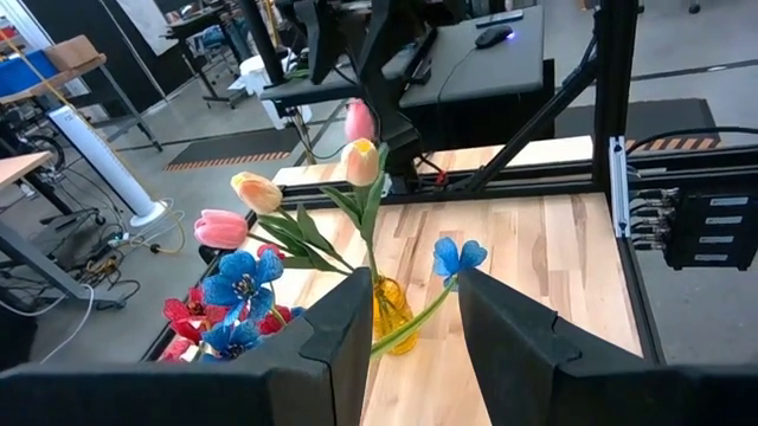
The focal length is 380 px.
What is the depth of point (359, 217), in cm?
39.2
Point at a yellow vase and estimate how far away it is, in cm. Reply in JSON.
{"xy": [393, 314], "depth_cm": 49.4}
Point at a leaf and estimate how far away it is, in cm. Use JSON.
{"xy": [309, 230], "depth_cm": 41.3}
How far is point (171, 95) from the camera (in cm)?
521.9
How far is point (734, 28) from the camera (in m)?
2.47
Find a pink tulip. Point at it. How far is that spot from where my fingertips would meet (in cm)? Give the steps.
Where the fingertips would meet: pixel (417, 283), depth ~ 11.0 cm
Pink tulip: pixel (219, 225), depth ~ 34.8 cm
Forward = object depth - fingertip depth = 34.8 - 11.0 = 23.8 cm
Right of the fingertips ~ -15.8 cm
Down from the fingertips ~ -1.1 cm
Straight-line distance = sqrt(forward**2 + right**2 + down**2) = sqrt(23.8**2 + (-15.8)**2 + (-1.1)**2) = 28.6 cm
